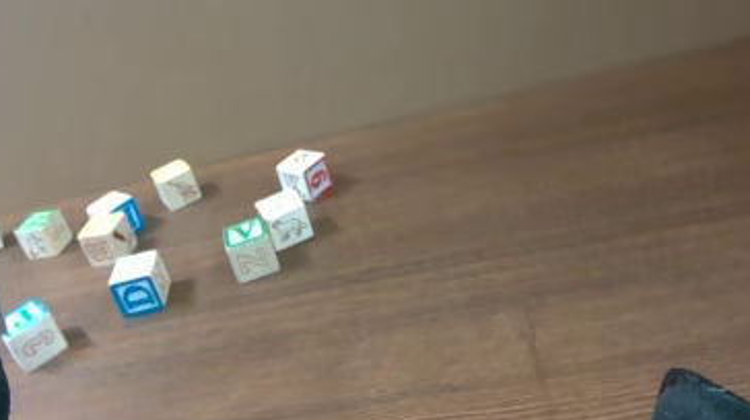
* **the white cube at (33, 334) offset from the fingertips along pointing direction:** 266 mm
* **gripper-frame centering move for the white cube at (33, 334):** left: 192 mm, down: 210 mm
